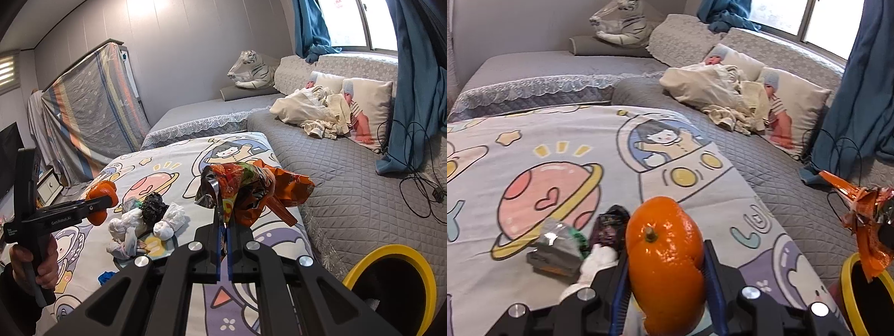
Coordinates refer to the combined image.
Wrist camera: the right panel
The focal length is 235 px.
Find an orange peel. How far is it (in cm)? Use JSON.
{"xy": [665, 268], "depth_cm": 9.0}
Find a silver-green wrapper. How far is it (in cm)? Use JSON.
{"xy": [560, 242], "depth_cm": 20.6}
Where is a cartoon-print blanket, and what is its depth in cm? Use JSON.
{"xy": [475, 176], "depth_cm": 28.0}
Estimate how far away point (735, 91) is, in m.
1.00
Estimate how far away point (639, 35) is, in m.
1.75
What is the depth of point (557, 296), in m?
0.20
